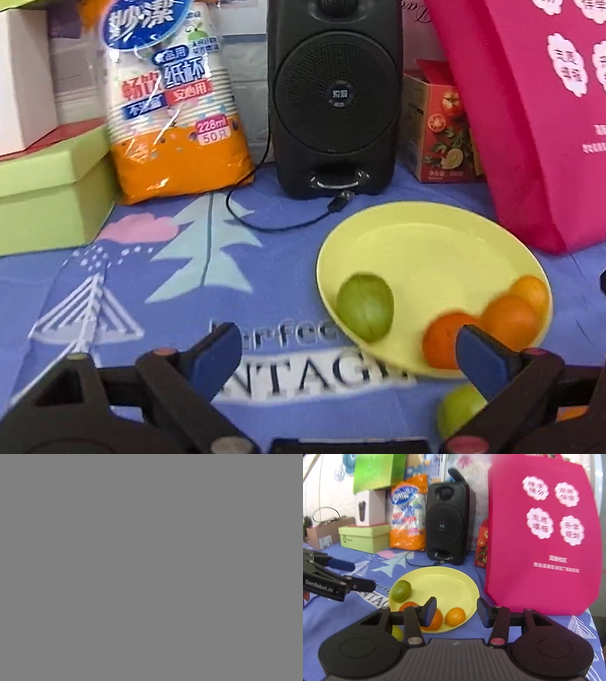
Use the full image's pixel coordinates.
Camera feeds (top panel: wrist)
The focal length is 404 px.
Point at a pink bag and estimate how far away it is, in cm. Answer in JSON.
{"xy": [549, 66], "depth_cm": 33.5}
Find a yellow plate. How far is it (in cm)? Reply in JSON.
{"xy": [420, 244], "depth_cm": 35.2}
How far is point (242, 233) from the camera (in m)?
0.349
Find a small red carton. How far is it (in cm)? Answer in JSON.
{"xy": [441, 136], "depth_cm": 41.4}
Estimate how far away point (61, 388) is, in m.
0.070
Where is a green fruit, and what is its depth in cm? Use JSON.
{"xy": [366, 307], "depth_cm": 25.3}
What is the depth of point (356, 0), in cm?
32.4
